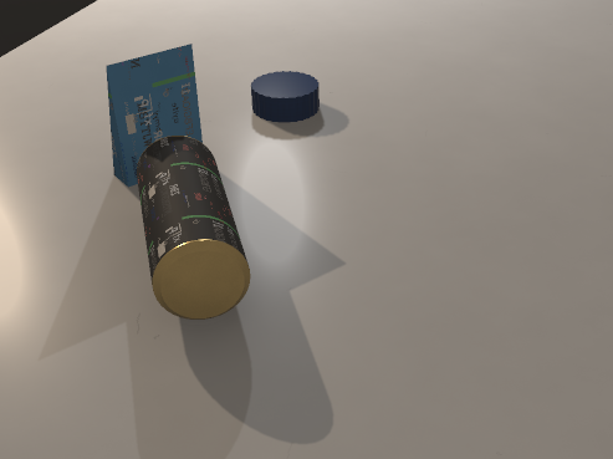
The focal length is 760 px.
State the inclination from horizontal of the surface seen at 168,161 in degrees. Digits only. 13
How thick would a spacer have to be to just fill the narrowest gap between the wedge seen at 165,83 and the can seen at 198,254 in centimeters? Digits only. 3.4
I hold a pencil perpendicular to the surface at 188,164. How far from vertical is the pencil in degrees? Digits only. 12
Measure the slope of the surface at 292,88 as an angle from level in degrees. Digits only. 0
